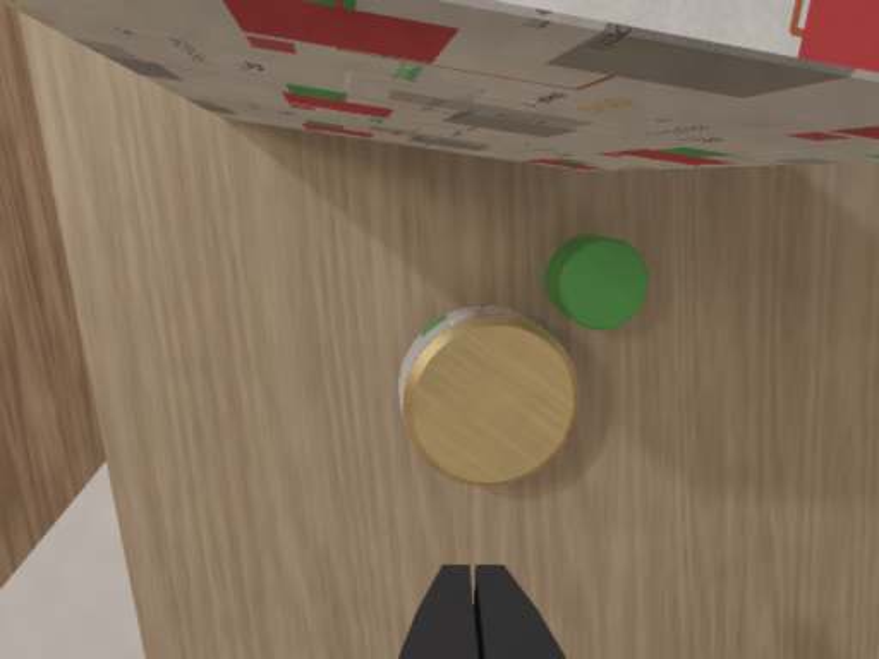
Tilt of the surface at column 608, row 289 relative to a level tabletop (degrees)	0
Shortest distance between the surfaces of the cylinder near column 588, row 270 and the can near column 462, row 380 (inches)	0.5
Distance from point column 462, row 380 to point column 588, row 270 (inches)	3.1
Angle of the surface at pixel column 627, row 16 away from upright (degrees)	89
